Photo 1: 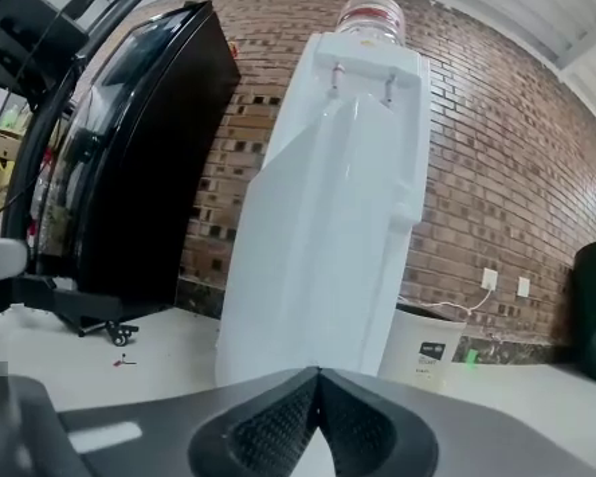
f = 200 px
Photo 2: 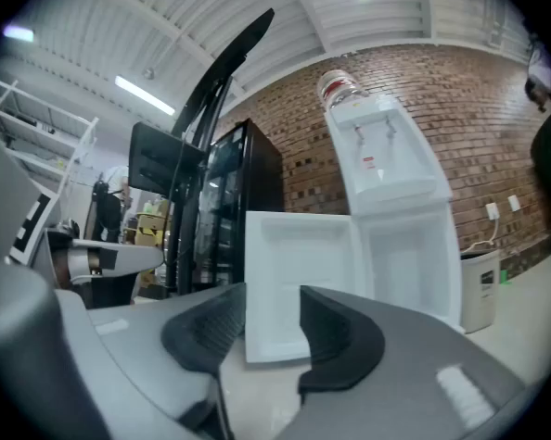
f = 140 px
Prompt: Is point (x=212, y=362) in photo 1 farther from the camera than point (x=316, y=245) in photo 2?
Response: Yes.

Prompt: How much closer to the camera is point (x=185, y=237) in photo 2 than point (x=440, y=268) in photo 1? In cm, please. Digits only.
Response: 25

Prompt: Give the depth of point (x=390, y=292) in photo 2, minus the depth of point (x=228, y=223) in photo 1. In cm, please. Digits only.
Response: -49

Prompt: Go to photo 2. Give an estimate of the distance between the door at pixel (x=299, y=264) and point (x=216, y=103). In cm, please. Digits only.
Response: 88

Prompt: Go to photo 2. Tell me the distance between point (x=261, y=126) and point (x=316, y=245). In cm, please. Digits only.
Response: 137

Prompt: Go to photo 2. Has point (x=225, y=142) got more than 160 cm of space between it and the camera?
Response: No.

